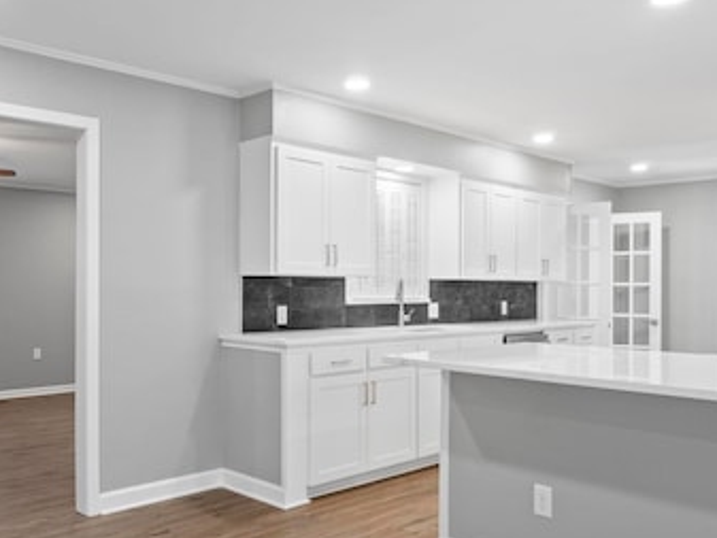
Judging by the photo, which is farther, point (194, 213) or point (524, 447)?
point (194, 213)

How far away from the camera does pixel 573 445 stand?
112 inches

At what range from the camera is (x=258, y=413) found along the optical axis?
14.2ft

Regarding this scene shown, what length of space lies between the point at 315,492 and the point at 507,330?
2012mm

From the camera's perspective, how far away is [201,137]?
4.53 metres

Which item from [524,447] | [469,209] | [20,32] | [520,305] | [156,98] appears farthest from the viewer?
[520,305]

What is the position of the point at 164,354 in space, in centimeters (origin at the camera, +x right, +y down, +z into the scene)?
(-113, 50, 428)

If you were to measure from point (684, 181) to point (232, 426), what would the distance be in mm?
5949

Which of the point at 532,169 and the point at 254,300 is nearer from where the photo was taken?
the point at 254,300

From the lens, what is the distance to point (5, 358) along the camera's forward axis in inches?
327

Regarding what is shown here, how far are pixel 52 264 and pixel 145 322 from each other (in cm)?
515

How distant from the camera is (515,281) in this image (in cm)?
687

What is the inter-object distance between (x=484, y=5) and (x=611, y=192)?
585 cm

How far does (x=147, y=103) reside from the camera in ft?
14.1

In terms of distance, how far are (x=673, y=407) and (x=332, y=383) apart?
2.23 metres

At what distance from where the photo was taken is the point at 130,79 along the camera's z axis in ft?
13.9

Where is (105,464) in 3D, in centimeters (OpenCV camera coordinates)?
(-140, 109, 400)

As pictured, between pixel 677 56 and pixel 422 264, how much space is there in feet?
7.91

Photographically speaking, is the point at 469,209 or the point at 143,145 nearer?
the point at 143,145

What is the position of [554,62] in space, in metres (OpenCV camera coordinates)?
(1.06, -1.10, 4.13)

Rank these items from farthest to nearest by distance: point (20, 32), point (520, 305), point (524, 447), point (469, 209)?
point (520, 305) → point (469, 209) → point (20, 32) → point (524, 447)

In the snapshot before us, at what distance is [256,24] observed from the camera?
354 cm

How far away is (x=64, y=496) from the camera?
14.3ft
